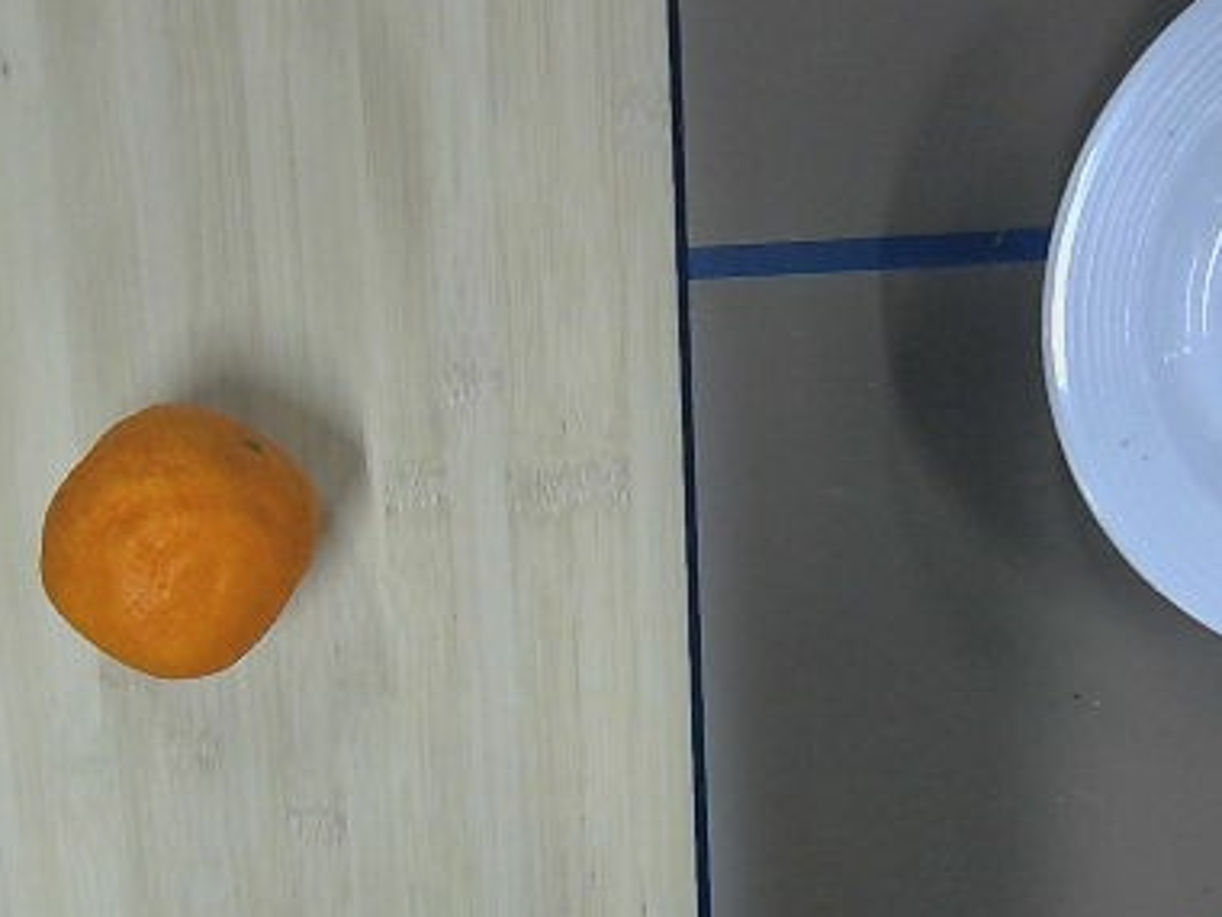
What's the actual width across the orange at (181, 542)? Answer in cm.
Around 7.1 cm.
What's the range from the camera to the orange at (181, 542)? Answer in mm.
Around 409 mm.
